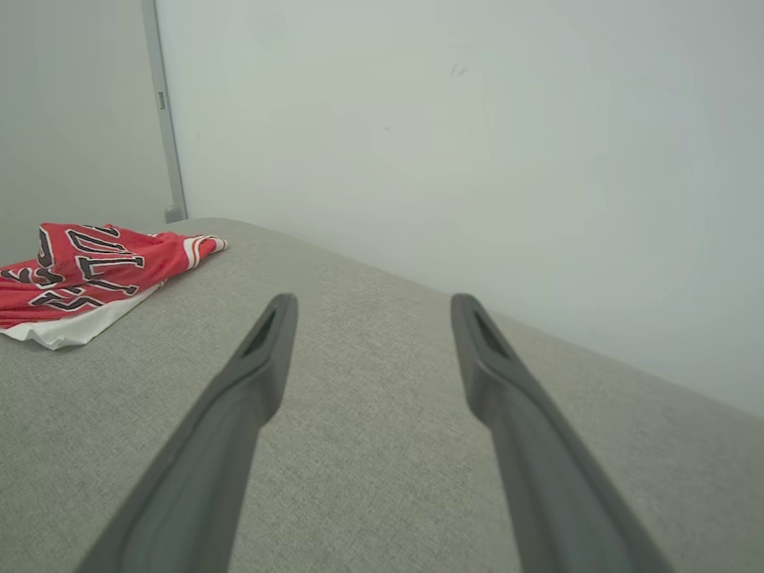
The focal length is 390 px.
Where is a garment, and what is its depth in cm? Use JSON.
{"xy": [53, 278], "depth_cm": 35.5}
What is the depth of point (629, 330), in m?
0.518
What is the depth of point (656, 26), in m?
0.400
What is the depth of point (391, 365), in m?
0.344
